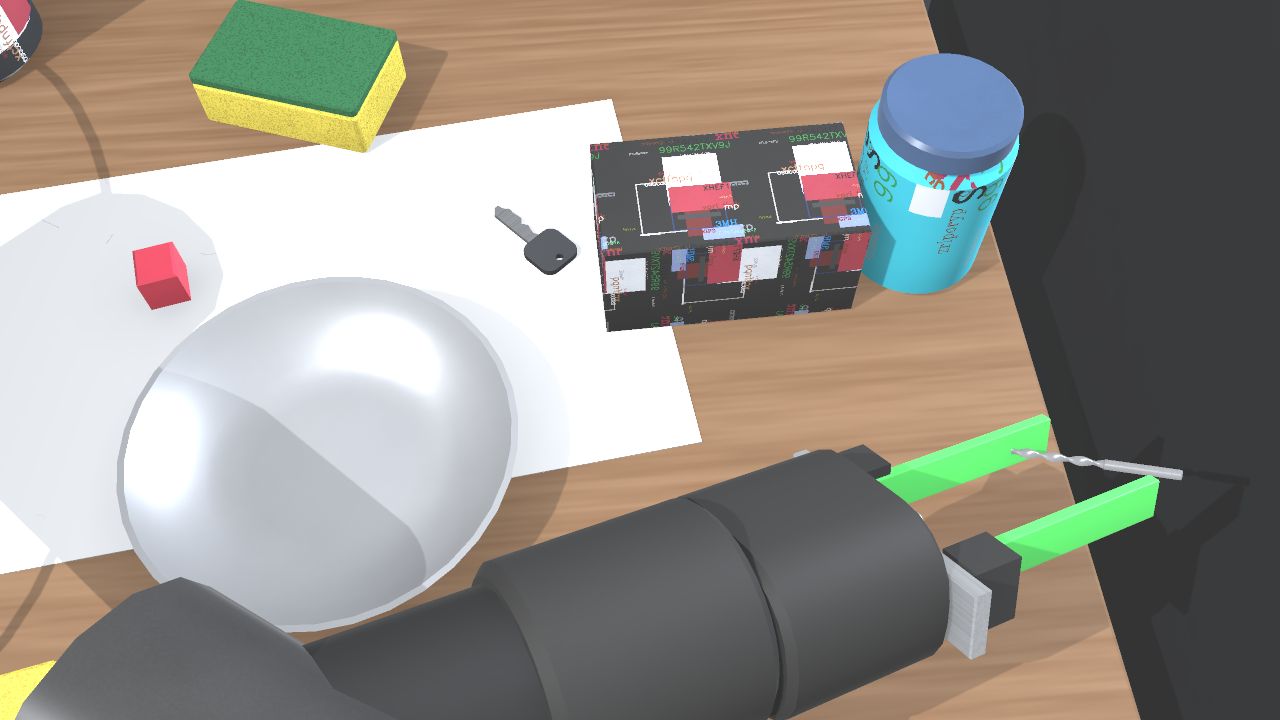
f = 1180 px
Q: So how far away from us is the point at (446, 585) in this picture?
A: 51.4 cm
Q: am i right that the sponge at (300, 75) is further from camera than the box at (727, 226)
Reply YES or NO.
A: YES
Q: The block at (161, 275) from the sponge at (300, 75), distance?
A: 13.2 cm
